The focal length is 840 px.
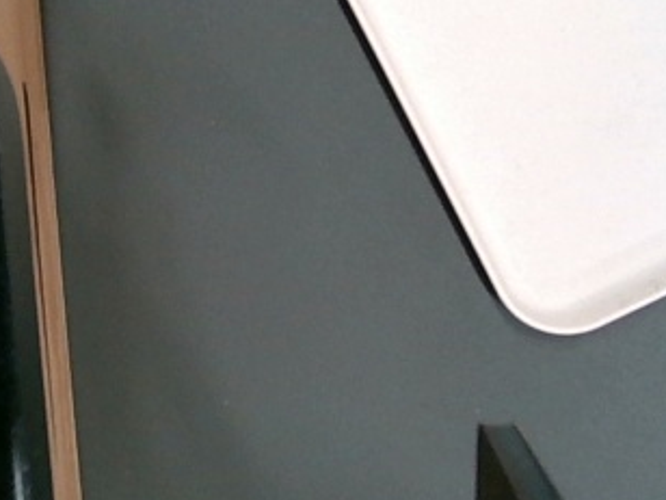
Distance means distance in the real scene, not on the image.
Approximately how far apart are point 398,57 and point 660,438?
22.6cm

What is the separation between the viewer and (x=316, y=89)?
39.4 centimetres

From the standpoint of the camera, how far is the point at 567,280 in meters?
0.412

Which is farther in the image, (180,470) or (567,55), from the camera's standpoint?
(180,470)

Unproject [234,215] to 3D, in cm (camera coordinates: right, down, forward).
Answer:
(-4.9, -1.8, 40.7)

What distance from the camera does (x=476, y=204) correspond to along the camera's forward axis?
1.324 ft

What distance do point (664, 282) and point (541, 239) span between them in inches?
2.43

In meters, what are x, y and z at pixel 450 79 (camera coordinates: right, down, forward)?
(0.055, -0.081, 0.390)

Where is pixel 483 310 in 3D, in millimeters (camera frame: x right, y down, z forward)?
(72, 28, 417)

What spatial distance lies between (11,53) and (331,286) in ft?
0.680

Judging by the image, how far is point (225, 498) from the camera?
1.443 feet

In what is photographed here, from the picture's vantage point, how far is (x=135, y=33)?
0.388 meters

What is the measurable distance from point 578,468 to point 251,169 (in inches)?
8.61

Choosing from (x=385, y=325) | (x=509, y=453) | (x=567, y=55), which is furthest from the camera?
(x=385, y=325)

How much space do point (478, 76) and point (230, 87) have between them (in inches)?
4.64

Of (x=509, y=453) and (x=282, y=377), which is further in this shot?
(x=282, y=377)

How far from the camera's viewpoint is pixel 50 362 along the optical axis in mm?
388

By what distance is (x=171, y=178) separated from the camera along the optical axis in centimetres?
40.4

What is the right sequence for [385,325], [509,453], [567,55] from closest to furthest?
[509,453] < [567,55] < [385,325]

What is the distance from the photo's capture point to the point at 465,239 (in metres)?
0.409

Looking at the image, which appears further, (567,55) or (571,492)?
(571,492)

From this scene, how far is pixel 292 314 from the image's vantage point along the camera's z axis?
0.418 meters

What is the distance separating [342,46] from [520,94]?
0.282 ft
